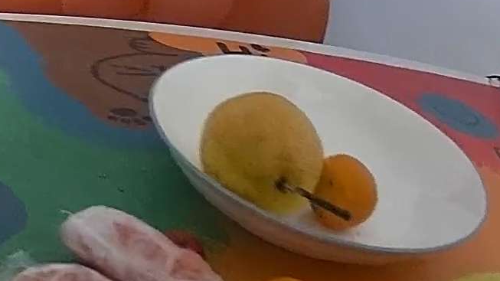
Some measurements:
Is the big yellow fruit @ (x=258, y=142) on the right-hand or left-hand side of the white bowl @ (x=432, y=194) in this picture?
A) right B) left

B

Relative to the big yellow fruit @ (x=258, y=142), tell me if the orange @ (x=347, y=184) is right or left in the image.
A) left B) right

B

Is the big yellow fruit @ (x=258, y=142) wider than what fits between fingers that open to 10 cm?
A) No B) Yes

A

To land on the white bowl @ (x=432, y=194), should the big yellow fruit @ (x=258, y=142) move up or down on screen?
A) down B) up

A

